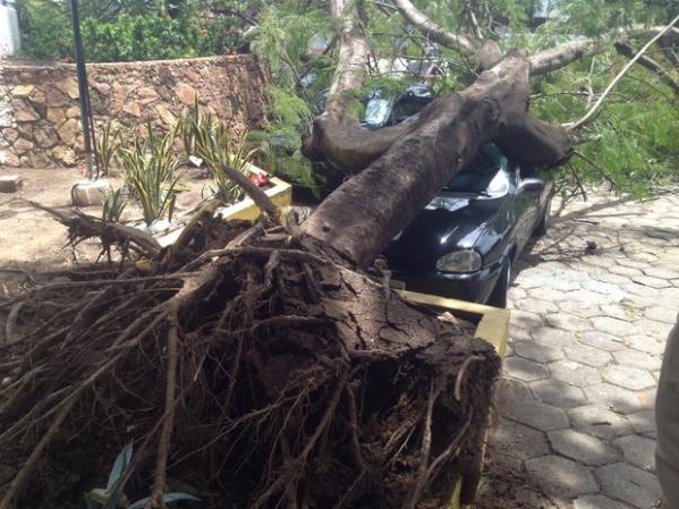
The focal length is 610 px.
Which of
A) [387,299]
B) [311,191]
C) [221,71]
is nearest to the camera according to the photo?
[387,299]

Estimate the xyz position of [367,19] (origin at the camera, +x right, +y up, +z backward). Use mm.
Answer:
(299, 2479, -6442)

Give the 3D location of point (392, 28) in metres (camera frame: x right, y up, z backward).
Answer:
(0.57, 2.41, -6.51)

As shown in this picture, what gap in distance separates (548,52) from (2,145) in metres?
6.71

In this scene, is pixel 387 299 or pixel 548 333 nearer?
pixel 387 299

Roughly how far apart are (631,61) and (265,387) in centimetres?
537

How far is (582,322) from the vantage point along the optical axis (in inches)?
202

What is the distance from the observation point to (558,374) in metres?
4.32

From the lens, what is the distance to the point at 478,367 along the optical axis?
268 cm

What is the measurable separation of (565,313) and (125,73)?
666 centimetres

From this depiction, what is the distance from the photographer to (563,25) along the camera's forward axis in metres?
6.21

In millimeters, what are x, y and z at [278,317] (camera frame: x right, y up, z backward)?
(-247, -256, -2461)

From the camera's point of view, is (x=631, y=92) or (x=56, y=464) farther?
(x=631, y=92)

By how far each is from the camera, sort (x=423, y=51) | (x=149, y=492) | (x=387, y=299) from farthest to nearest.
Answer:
(x=423, y=51) → (x=387, y=299) → (x=149, y=492)

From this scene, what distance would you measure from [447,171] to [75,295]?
8.00ft

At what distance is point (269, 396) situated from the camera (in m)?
2.36

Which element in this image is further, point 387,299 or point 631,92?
point 631,92

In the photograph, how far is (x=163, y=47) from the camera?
9927 millimetres

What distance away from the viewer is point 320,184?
742 centimetres

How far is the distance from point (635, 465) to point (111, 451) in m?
2.74

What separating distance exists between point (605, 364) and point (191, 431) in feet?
10.8

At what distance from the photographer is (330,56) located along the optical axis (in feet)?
23.1

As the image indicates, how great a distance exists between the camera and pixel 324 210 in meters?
3.35
